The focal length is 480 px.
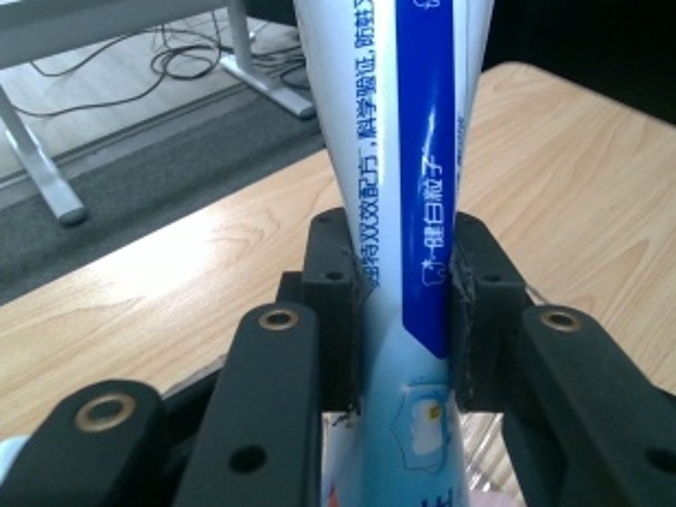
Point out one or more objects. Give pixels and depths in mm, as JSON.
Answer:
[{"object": "tube", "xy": [423, 191], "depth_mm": 87}]

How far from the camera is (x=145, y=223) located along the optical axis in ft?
3.914

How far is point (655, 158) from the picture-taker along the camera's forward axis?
36.2 cm

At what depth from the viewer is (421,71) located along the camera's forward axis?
0.083 meters

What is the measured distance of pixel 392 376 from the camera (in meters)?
0.087

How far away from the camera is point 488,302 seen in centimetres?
7.8

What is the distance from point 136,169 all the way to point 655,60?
4.012 ft

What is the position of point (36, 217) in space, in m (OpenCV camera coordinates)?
(-0.741, -0.089, 1.204)

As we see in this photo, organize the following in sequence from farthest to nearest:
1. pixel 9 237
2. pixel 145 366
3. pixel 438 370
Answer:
1. pixel 9 237
2. pixel 145 366
3. pixel 438 370

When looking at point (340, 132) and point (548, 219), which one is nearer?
point (340, 132)

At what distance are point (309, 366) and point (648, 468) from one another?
4.1 centimetres

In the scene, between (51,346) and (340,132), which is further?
(51,346)

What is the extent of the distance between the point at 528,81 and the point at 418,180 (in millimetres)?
424

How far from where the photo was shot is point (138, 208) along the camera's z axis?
122.9cm

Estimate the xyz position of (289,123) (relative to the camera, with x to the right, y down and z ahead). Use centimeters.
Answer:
(-14.6, -40.1, 147.7)

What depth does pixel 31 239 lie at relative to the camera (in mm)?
1155

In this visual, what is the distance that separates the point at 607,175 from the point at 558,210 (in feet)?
0.206

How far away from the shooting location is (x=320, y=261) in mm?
88
